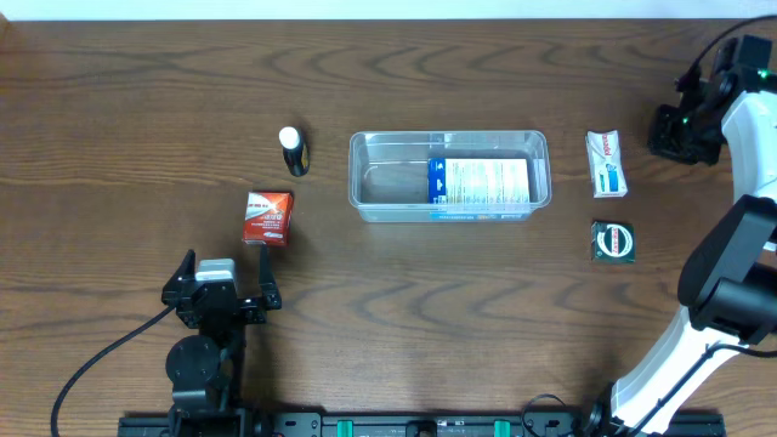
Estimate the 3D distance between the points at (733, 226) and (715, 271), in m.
0.04
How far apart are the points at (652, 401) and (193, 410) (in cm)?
51.7
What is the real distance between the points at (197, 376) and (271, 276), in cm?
17.1
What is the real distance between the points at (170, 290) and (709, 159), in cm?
76.1
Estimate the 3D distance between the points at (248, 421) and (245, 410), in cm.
1.8
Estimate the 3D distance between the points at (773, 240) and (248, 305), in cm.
57.1
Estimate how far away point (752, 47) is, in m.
0.69
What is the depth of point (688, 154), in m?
0.80
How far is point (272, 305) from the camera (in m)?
0.74
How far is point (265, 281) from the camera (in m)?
0.71
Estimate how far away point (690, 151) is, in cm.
78.2
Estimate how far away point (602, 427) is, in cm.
69.6
